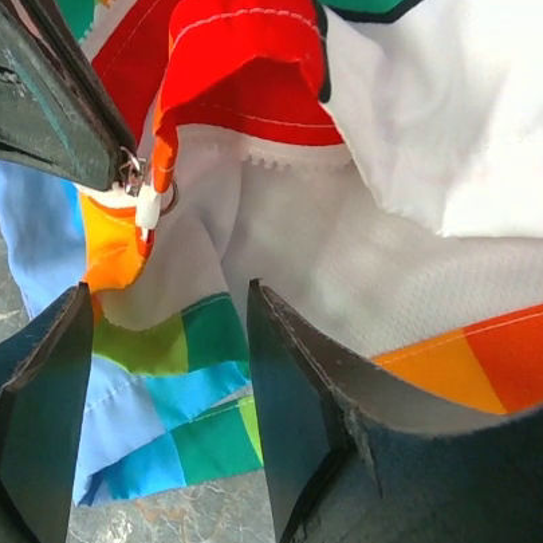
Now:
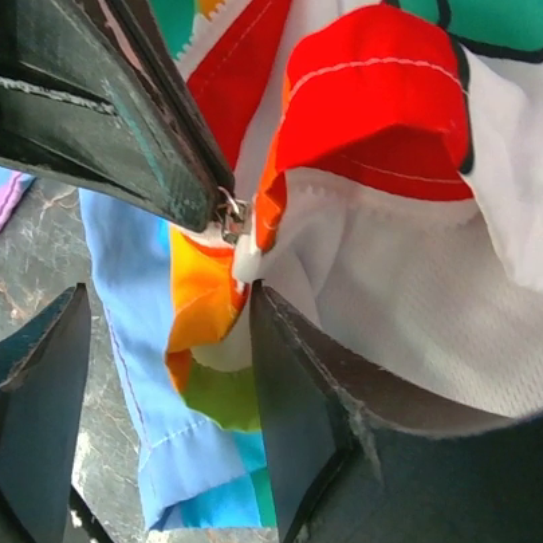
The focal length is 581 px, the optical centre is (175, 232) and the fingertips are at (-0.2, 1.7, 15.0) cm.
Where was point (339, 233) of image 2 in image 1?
[237, 197]
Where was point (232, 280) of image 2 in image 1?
[137, 230]
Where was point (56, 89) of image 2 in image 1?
out of view
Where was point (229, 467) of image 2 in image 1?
[149, 427]
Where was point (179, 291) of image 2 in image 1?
[93, 261]
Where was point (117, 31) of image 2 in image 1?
[15, 2]
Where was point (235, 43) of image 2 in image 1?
[133, 29]
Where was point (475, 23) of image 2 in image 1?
out of view
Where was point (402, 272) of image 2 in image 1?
[295, 226]
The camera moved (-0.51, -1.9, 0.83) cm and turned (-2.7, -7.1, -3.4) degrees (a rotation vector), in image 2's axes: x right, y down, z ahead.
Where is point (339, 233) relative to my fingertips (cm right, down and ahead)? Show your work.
Match in image 1: (237, 197)
Lens distortion: small
Without the rotation = (237, 197) rotated by (2.7, 7.1, 3.4) degrees = (314, 174)
Shift in y = 174 - 233 = -59 px
Pixels from centre = 174 - 232 = -58 px
Depth = (focal length * move down - pixels from centre * move ahead) / shift = (581 * (-1.9) - (-58) * 0.83) / (-59) = (-1103.9 - (-48.14)) / (-59) = -1055.76 / (-59) = 17.9 cm
Right of the camera = (x - centre x) * depth / focal length = (339 - 175) * 17.9 / 581 = 5.1 cm
Down from the camera = (y - centre y) * depth / focal length = (233 - 232) * 17.9 / 581 = 0.0 cm
From the fingertips = (right, down, depth) - fingertips = (5.1, 0.0, 17.9) - (-0.2, 1.7, 15.0) = (5.3, -1.7, 2.9) cm
If I closed now, would that point be between the fingertips? no
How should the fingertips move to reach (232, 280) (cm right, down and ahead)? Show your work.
Match in image 1: (137, 230)
Lens distortion: small
Without the rotation = (137, 230) rotated by (2.7, 7.1, 3.4) degrees = (210, 202)
Shift in y = 202 - 280 = -78 px
Pixels from centre = 202 - 232 = -30 px
Depth = (focal length * move down - pixels from centre * move ahead) / shift = (581 * (-1.9) - (-30) * 0.83) / (-78) = (-1103.9 - (-24.9)) / (-78) = -1079 / (-78) = 13.8 cm
Right of the camera = (x - centre x) * depth / focal length = (232 - 175) * 13.8 / 581 = 1.4 cm
Down from the camera = (y - centre y) * depth / focal length = (280 - 232) * 13.8 / 581 = 1.1 cm
From the fingertips = (right, down, depth) - fingertips = (1.4, 1.1, 13.8) - (-0.2, 1.7, 15.0) = (1.6, -0.6, -1.2) cm
If I closed now, would that point be between the fingertips? maybe
